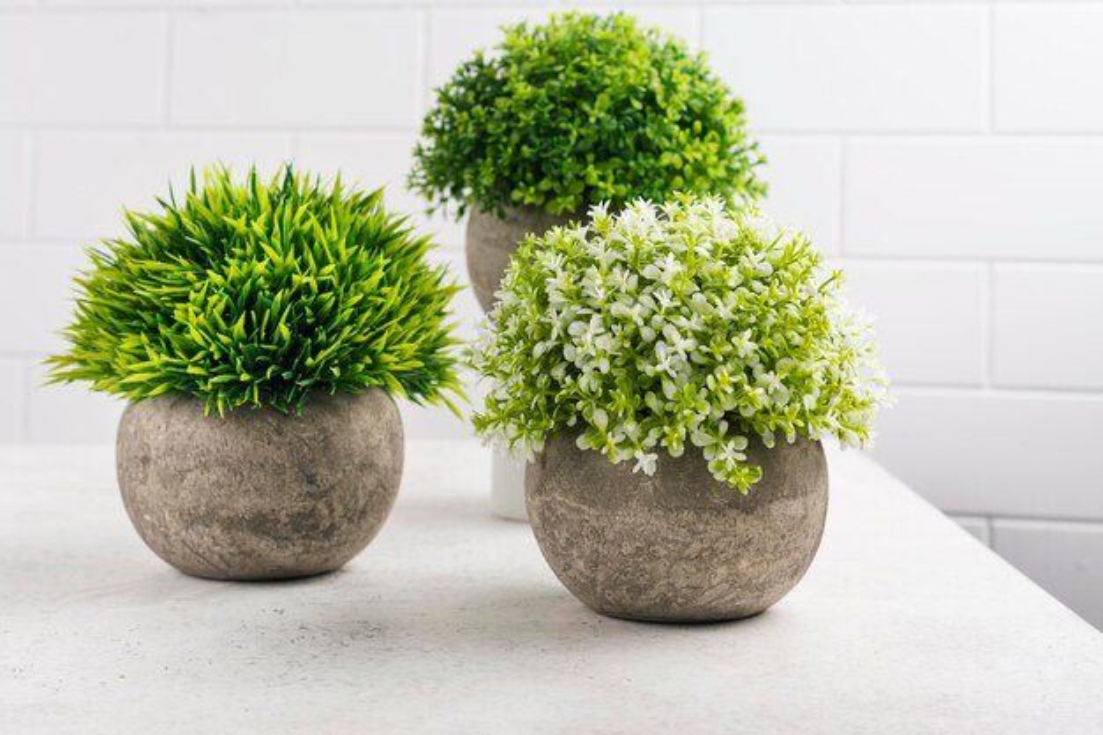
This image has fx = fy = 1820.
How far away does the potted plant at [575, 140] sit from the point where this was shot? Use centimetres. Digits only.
70.2
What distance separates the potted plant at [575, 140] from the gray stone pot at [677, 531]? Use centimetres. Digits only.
20.7
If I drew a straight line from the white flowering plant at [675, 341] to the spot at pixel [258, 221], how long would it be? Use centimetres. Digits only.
15.0
